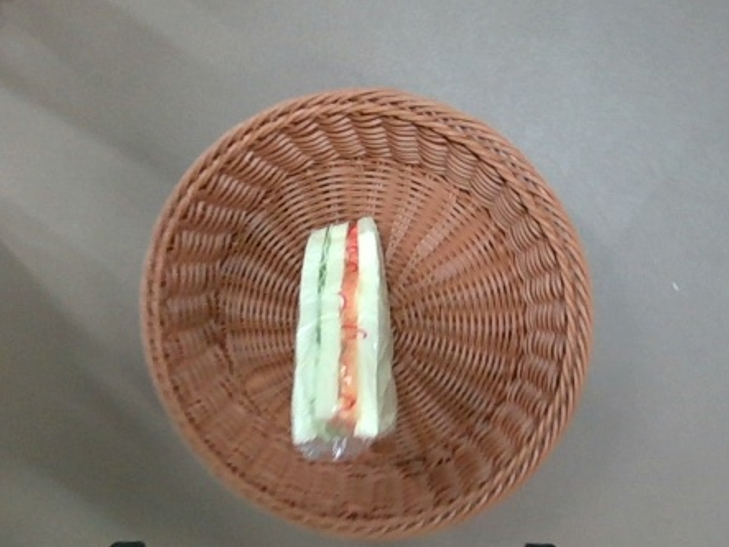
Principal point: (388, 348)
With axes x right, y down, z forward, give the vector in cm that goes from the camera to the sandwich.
(-2.6, 0.5, 36.7)
